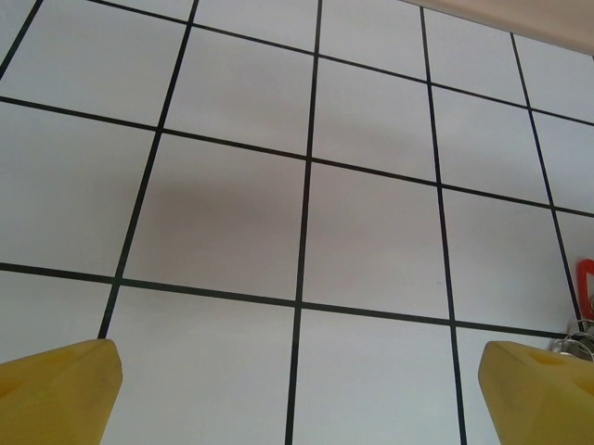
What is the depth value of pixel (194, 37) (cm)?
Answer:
27.3 centimeters.
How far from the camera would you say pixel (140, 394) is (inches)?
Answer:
7.0 inches.
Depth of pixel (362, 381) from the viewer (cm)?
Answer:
20.4 centimeters.
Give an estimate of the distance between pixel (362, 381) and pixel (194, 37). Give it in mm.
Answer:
263 millimeters.
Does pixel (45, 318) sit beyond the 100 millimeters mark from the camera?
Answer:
Yes.
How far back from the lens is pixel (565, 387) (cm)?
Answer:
6.7 centimeters.
